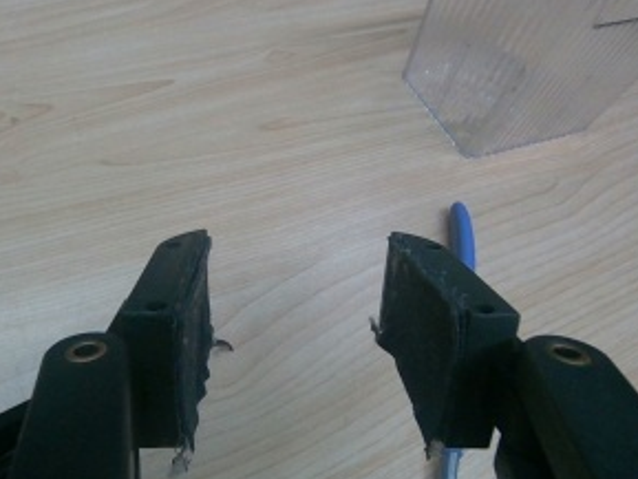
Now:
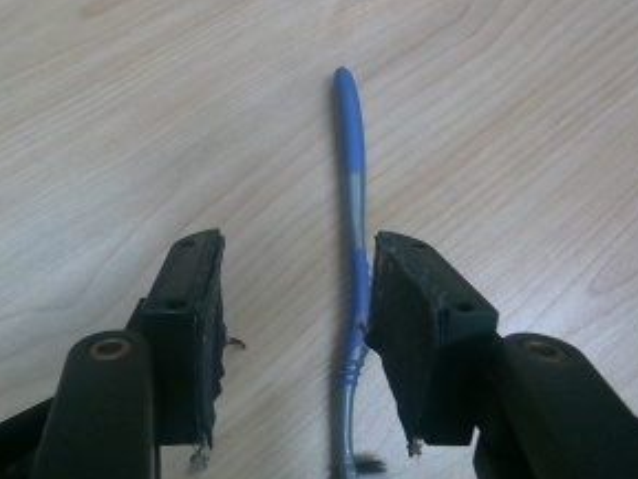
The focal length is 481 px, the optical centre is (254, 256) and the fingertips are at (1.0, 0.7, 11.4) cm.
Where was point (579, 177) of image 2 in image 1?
out of view
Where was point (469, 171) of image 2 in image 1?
[558, 302]
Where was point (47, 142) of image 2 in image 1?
[216, 205]
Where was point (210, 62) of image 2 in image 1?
[353, 179]
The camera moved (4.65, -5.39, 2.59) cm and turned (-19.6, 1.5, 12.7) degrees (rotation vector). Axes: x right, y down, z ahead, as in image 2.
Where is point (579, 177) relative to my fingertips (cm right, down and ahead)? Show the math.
Same point in image 1: out of view, so can't triangulate
Depth by eye ≈ 20.3 cm
Right of the camera ≈ 13.9 cm
Down from the camera ≈ -3.4 cm
Offset = (right, down, depth) - fingertips = (13.9, -3.4, 20.3) - (1.0, 0.7, 11.4) = (12.9, -4.1, 8.9) cm
Between the fingers? no
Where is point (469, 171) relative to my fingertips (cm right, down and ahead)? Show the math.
Same point in image 1: (558, 302)
Lens distortion: small
Corrected for the turn = (558, 302) rotated by (19.6, -1.5, -12.7) degrees = (540, 66)
Shift in y = 66 - 171 = -105 px
Pixels from centre = 66 - 256 = -190 px
Depth = (focal length * move down - pixels from centre * move ahead) / shift = (481 * (-5.39) - (-190) * 2.59) / (-105) = (-2592.59 - (-492.1)) / (-105) = -2100.49 / (-105) = 20.0 cm
Right of the camera = (x - centre x) * depth / focal length = (469 - 254) * 20.0 / 481 = 8.9 cm
Down from the camera = (y - centre y) * depth / focal length = (171 - 256) * 20.0 / 481 = -3.5 cm
Offset = (right, down, depth) - fingertips = (8.9, -3.5, 20.0) - (1.0, 0.7, 11.4) = (7.9, -4.2, 8.6) cm
Between the fingers? no
